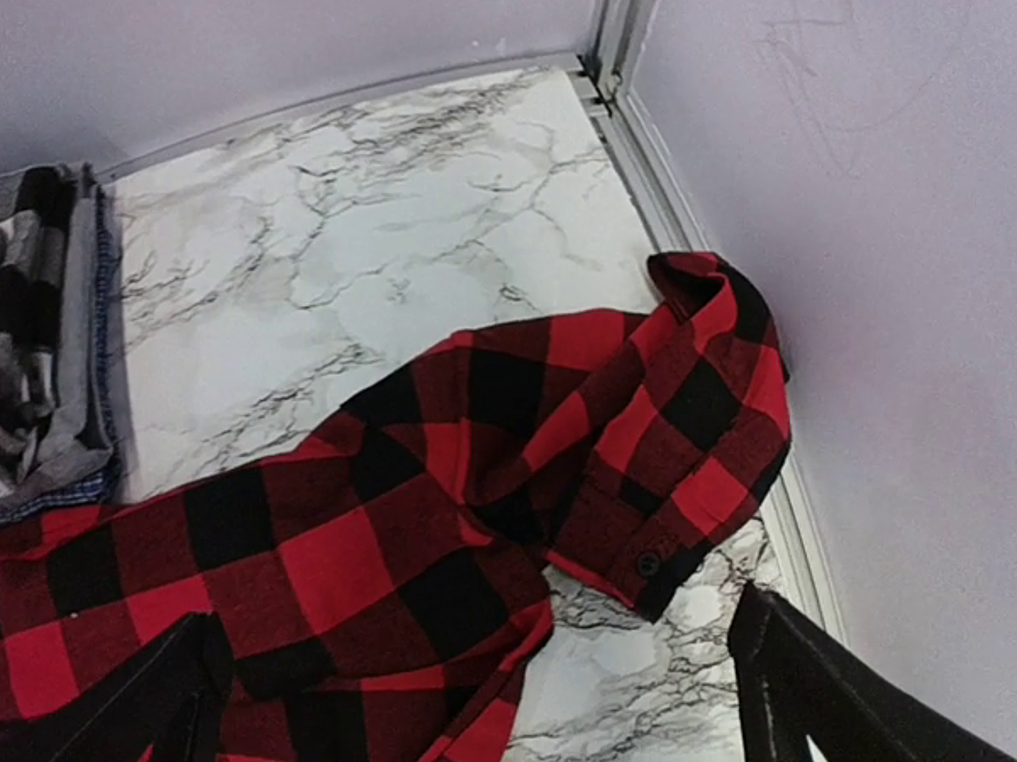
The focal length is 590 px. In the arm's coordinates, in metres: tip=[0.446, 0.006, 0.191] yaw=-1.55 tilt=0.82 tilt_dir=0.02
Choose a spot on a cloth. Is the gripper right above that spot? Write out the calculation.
Cloth: at (16, 234)
Where the gripper would land: (467, 604)
Offset right in the image ≈ -0.240 m
Offset up in the image ≈ 0.167 m
Image right, in the arm's axes = (cos(yaw), sin(yaw)) = (cos(-1.55), sin(-1.55)) = (0.021, -1.000)
Image up, in the arm's axes = (-sin(yaw), cos(yaw)) = (1.000, 0.021)
Move = offset right × image right + offset up × image up = -0.240 × (0.021, -1.000) + 0.167 × (1.000, 0.021) = (0.162, 0.244) m
Goal = tip + move = (0.446, 0.006) + (0.162, 0.244) = (0.608, 0.250) m
Length of the move = √(0.162² + 0.244²) = 0.293 m
Lined up (within 0.02 m)? 0.293 ≥ 0.02, so no
